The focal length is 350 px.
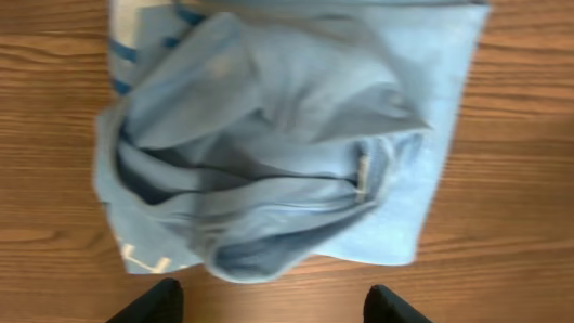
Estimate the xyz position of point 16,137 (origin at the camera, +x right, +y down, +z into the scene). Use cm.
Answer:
(-20.1, -1.8, 25.4)

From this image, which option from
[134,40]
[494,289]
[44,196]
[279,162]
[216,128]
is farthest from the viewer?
[494,289]

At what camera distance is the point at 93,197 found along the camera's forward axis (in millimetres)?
281

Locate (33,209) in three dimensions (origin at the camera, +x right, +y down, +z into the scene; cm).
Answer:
(-21.5, 4.1, 28.8)

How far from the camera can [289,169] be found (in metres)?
0.226

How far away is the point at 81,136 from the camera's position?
0.255 metres

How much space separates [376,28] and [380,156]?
7.4 cm

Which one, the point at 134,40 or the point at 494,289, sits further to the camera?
the point at 494,289

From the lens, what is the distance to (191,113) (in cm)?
19.8

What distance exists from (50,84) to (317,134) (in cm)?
18.6

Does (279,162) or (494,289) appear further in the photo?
(494,289)

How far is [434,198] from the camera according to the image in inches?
11.17

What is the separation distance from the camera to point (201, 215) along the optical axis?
0.213 meters

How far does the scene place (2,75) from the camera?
23.2 cm

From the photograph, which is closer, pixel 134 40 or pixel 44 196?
pixel 134 40

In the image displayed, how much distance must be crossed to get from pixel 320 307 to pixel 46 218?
0.869 feet

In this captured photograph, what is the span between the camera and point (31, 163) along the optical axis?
0.265 m

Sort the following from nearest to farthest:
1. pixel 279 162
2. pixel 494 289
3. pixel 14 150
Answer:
1. pixel 279 162
2. pixel 14 150
3. pixel 494 289

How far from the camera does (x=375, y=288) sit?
8.9 centimetres

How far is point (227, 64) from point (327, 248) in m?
0.160

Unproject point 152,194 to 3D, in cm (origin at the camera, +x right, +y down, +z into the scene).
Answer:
(-8.0, 2.0, 20.7)

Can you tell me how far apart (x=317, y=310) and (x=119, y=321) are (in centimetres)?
31.5

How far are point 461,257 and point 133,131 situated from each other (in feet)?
0.951
